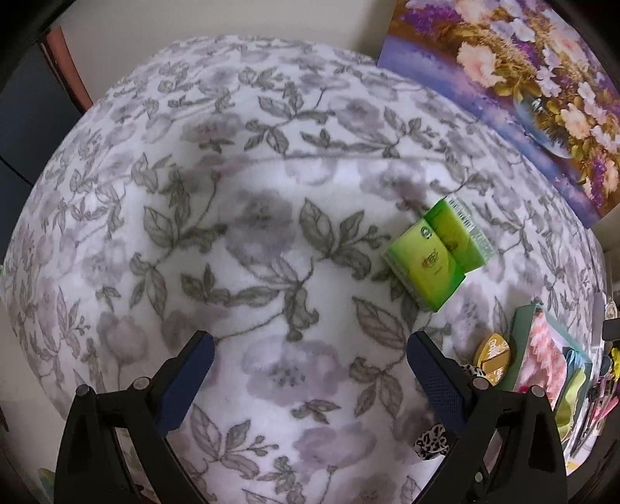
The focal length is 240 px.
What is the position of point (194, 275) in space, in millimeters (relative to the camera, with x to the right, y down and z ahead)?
(-94, 7, 180)

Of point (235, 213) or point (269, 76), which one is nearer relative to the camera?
point (235, 213)

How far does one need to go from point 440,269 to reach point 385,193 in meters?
0.09

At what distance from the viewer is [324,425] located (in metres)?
0.16

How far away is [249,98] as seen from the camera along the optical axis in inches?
9.36

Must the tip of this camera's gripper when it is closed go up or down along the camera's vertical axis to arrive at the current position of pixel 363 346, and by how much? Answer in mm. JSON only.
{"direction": "down", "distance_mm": 28}

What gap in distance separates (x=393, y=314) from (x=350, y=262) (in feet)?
0.18

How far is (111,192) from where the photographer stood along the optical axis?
0.19 metres

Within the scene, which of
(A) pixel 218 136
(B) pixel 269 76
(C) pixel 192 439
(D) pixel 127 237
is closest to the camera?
(C) pixel 192 439

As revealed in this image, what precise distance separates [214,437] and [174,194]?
22.1 cm

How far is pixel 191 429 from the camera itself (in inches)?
5.76

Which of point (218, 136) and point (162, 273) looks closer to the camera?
point (162, 273)

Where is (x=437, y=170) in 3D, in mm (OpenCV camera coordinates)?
(138, -104, 215)

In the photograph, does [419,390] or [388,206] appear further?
[388,206]

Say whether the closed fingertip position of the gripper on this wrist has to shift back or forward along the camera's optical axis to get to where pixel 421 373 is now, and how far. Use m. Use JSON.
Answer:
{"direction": "back", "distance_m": 0.038}

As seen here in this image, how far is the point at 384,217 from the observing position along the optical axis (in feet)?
0.67

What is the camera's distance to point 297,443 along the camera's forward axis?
5.95 inches

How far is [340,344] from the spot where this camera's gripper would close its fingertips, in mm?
56

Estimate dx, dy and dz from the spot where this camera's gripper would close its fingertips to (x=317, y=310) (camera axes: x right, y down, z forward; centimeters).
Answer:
(0.7, -0.1, 5.0)

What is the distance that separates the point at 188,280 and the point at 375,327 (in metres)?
0.16

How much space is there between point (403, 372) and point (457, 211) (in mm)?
137

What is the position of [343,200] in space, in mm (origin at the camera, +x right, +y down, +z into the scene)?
(30, -59, 205)

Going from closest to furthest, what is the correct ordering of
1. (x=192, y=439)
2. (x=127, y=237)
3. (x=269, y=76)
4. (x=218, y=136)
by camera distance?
1. (x=192, y=439)
2. (x=127, y=237)
3. (x=218, y=136)
4. (x=269, y=76)

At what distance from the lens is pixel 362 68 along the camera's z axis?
0.27m

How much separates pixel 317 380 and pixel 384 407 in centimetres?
6.2

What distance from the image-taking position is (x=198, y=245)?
0.19 metres

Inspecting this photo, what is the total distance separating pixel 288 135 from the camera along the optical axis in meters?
0.22
